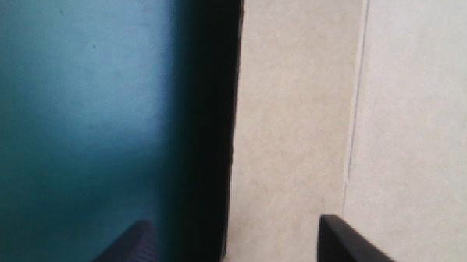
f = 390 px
how far to strafe and how far to raise or lower to aim at the teal-green cover @ (65, 93)
0.064 m left; 0.038 m up
